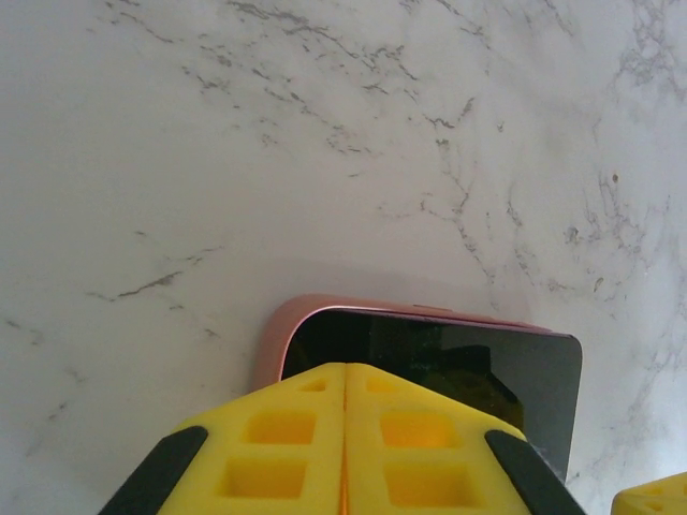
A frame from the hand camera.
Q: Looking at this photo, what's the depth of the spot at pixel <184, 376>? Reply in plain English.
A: By my estimate, the spot at pixel <184, 376> is 9.1 cm from the camera.
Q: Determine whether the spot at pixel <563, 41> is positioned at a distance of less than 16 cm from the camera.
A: no
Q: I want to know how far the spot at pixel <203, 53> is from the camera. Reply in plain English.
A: The spot at pixel <203, 53> is at a depth of 9.2 cm.
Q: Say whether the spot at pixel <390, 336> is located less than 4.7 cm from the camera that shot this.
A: no
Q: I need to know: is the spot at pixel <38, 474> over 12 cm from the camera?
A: no
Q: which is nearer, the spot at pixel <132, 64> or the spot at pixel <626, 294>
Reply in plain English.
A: Comparing the spot at pixel <132, 64> and the spot at pixel <626, 294>, the smaller distance from the camera belongs to the spot at pixel <132, 64>.
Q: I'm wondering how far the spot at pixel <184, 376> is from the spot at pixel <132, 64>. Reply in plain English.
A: The straight-line distance between the spot at pixel <132, 64> and the spot at pixel <184, 376> is 6.5 cm.
